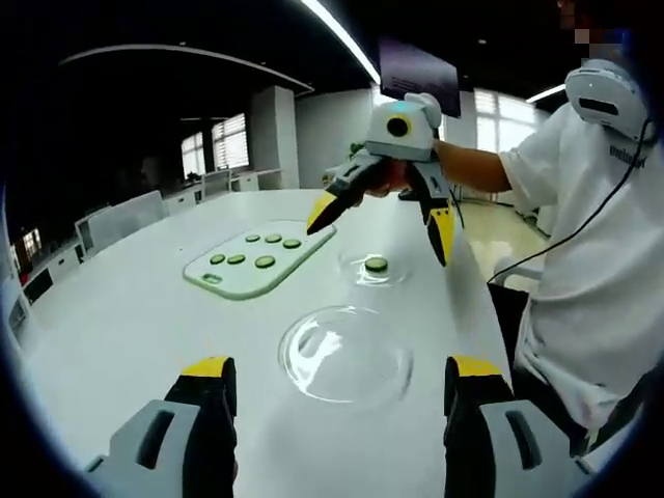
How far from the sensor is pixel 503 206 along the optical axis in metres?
3.687

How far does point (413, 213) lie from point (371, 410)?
1.723ft

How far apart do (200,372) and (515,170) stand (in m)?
0.435

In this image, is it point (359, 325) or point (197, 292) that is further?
point (197, 292)

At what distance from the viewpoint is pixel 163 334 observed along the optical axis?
0.600 ft

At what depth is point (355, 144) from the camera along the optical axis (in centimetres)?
280.9

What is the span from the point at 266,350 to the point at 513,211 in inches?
196.21

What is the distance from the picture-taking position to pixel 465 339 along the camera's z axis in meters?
0.173

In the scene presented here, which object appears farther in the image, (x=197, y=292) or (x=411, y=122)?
(x=197, y=292)

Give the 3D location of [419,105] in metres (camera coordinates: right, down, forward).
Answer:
(0.091, -0.165, 0.193)

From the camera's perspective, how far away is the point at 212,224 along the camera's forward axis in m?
0.586

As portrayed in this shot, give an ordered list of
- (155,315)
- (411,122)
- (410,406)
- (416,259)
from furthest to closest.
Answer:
(416,259), (155,315), (411,122), (410,406)

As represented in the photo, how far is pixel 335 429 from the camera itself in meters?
0.113

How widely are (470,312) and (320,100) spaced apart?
5458 millimetres

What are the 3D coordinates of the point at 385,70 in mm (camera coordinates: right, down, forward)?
(196, -766, 668)

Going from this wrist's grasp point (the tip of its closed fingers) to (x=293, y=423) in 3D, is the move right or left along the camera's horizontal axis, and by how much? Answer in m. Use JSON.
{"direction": "left", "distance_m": 0.029}

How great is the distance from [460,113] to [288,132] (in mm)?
4007

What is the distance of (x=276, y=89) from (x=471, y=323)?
488.5 cm

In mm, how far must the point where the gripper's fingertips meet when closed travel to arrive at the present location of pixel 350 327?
87

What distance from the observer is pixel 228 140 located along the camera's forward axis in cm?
424.9

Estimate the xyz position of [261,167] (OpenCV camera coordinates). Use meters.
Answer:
(-1.620, -1.794, 4.186)

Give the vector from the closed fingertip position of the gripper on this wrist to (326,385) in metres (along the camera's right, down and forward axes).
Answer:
(-0.007, 0.052, 0.023)

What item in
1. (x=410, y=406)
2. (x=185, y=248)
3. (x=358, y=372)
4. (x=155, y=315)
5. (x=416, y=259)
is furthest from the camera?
(x=185, y=248)

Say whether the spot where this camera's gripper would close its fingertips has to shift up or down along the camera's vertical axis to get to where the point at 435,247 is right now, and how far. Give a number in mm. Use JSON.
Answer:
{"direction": "up", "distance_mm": 55}

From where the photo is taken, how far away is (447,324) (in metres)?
0.197

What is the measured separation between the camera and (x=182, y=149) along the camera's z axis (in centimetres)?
338.4

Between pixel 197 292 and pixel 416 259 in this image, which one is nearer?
pixel 197 292
